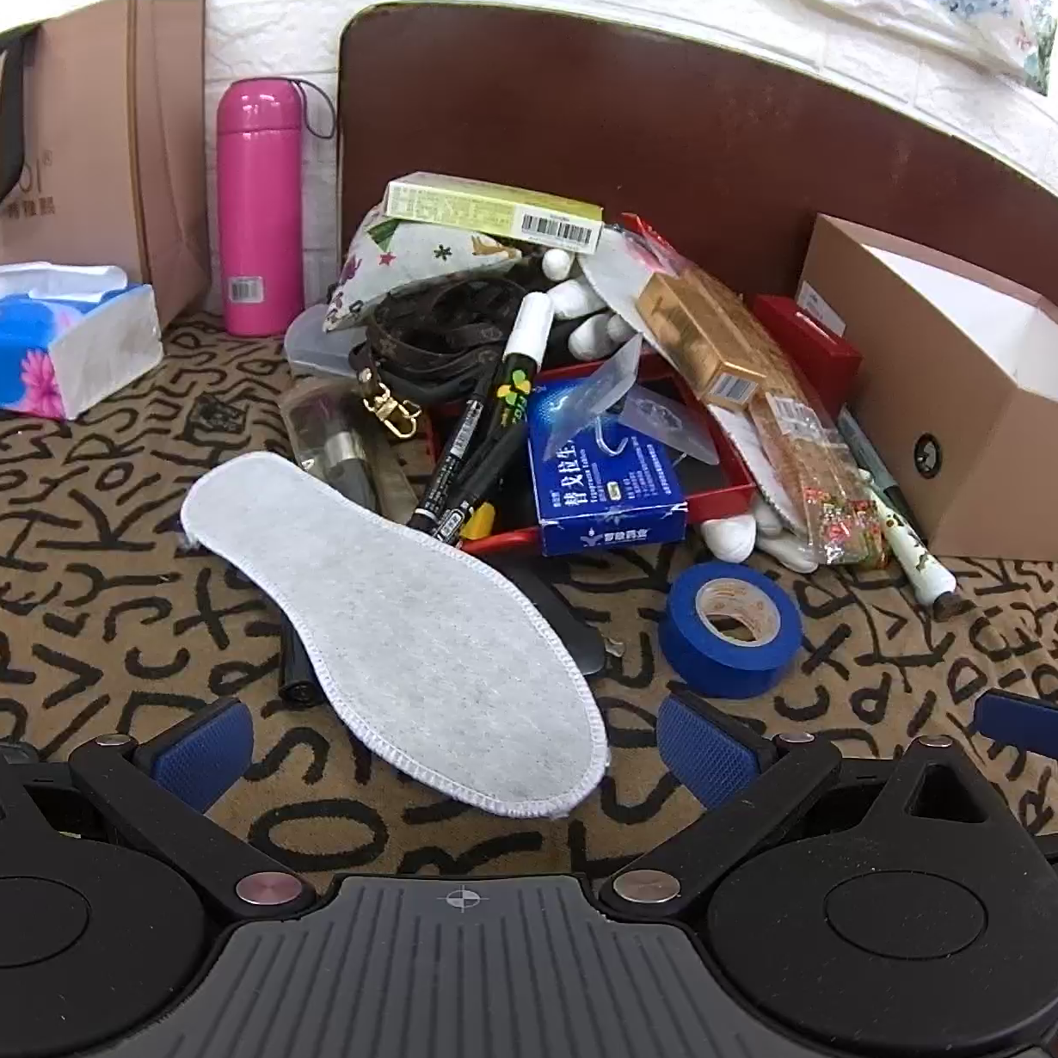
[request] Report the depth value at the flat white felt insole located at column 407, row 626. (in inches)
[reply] about 8.6 inches
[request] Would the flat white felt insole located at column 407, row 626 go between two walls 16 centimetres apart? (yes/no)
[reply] yes
